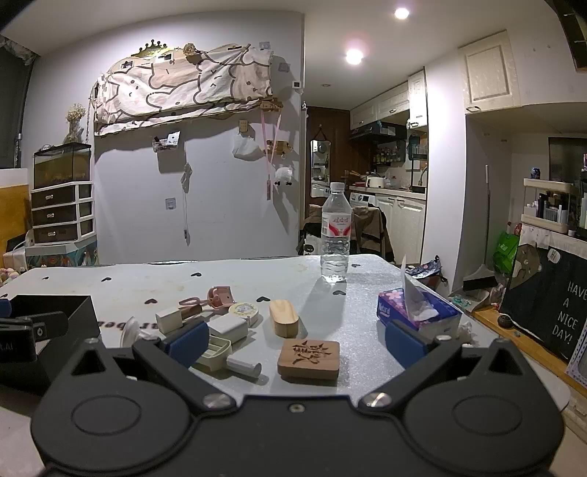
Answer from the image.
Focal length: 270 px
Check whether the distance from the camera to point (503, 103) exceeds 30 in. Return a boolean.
true
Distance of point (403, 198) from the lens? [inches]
roughly 89.8 in
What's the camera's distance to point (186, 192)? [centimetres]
roughly 126.6 cm
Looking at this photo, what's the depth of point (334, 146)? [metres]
roughly 3.397 m
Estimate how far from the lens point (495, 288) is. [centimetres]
roughly 148.3 cm
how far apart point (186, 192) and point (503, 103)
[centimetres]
roughly 178.8 cm
